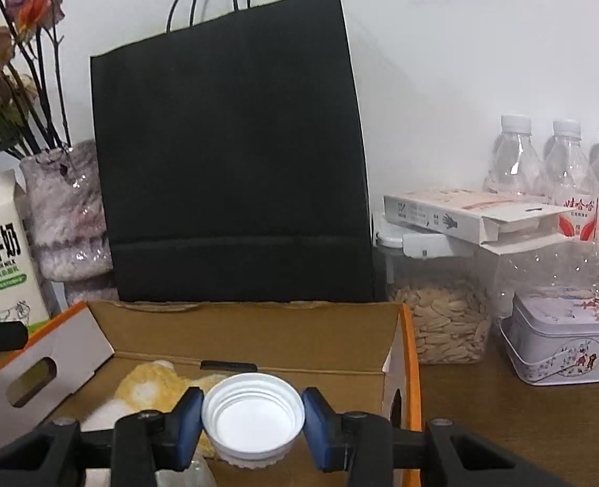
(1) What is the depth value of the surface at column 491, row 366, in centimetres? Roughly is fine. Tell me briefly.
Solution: In this image, the depth of the surface at column 491, row 366 is roughly 32 cm.
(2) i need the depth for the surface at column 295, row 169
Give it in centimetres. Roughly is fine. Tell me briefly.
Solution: The range from the camera to the surface at column 295, row 169 is 30 cm.
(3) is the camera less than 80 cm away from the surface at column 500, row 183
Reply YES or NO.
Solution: YES
